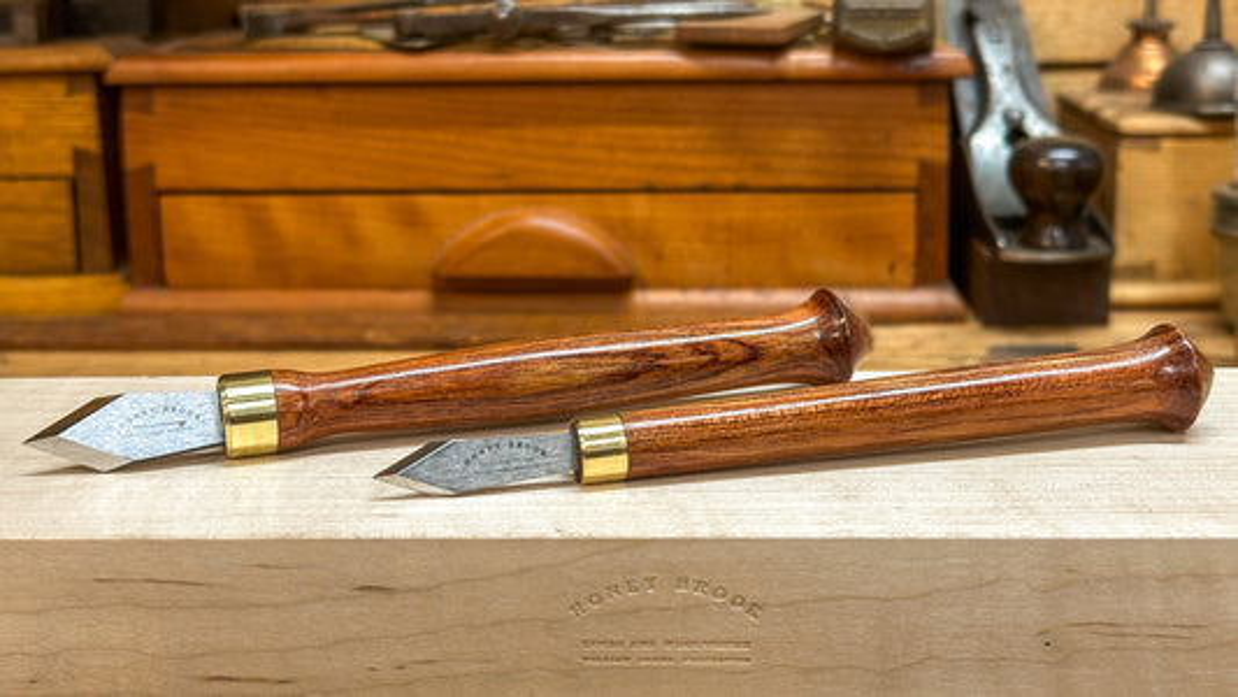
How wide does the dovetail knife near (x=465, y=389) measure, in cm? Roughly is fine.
2 centimetres
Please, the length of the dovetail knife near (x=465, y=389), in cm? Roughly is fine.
21 centimetres
